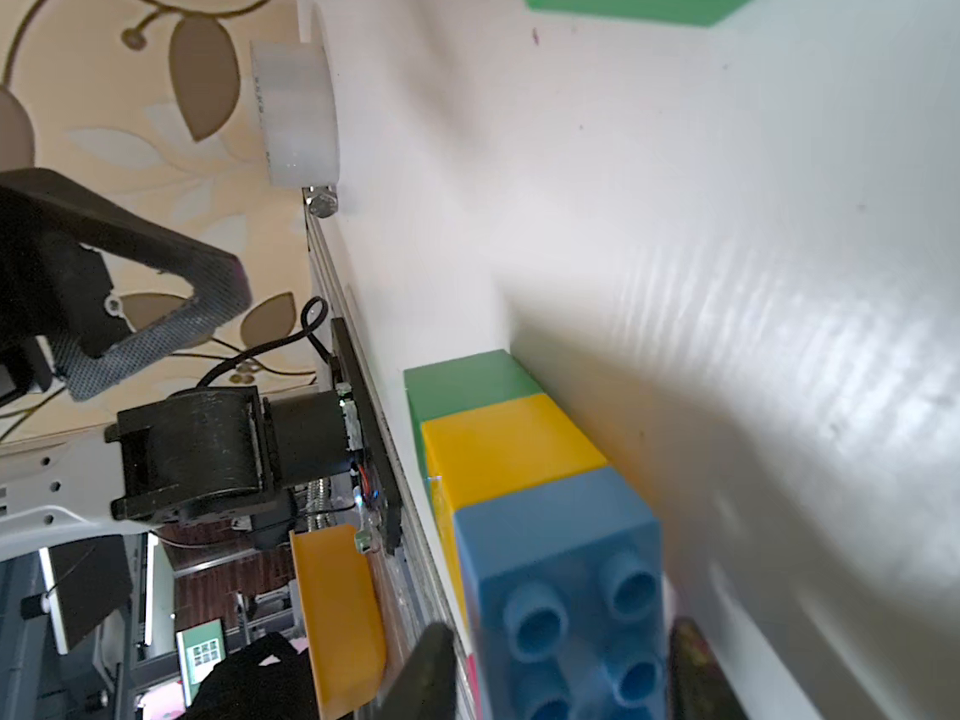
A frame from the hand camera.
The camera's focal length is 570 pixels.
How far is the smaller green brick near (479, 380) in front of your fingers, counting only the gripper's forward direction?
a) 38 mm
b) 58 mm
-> b
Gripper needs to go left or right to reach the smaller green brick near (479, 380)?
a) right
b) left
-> b
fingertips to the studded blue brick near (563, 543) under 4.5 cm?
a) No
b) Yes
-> b
